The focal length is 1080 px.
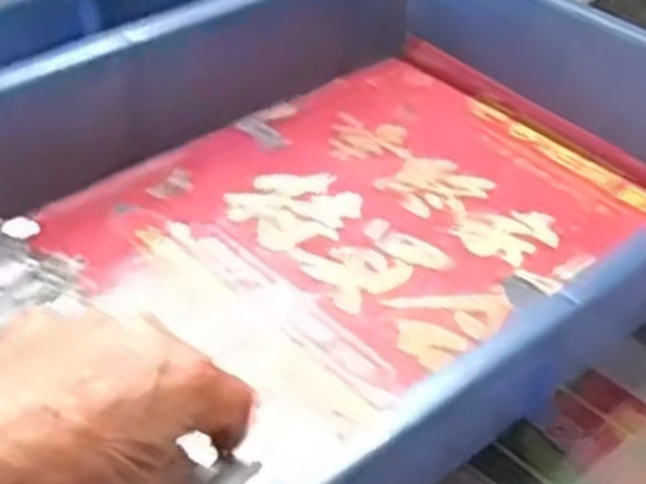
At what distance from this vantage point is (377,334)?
1.615 ft

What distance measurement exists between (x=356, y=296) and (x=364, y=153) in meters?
0.127

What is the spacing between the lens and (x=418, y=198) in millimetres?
575

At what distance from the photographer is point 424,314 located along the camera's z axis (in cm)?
50.2

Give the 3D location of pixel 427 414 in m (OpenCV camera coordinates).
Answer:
(0.035, 0.057, 0.354)

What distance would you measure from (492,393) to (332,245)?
0.172 meters

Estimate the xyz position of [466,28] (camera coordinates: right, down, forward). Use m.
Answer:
(0.097, -0.143, 0.727)

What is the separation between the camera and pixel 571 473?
1.407ft

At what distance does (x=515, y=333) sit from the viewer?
1.253 ft

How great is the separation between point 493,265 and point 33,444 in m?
0.285

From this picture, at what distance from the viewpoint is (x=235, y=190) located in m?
0.577

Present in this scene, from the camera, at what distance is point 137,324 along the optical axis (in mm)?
361

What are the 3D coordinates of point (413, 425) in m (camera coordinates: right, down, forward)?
(0.030, 0.060, 0.351)

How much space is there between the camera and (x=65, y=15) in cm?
59.9

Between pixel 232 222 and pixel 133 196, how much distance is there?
0.180 ft

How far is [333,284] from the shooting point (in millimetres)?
519
